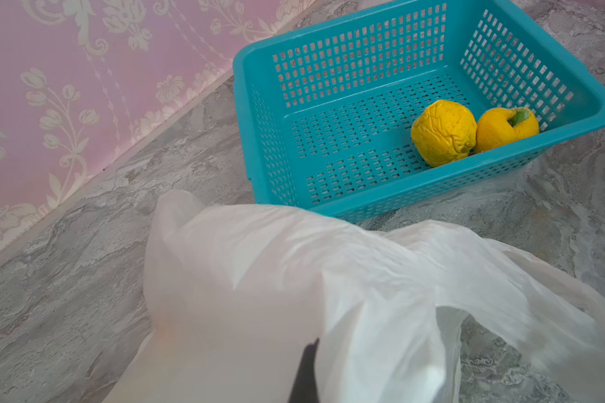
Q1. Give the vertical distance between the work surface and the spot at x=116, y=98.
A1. It's 6.2 cm up.

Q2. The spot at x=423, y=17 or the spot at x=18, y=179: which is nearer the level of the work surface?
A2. It's the spot at x=18, y=179.

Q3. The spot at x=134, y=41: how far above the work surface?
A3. Its height is 11.1 cm.

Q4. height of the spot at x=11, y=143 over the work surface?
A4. It's 9.1 cm up.

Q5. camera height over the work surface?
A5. It's 34.8 cm up.

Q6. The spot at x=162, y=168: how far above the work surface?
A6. Its height is 0.0 cm.

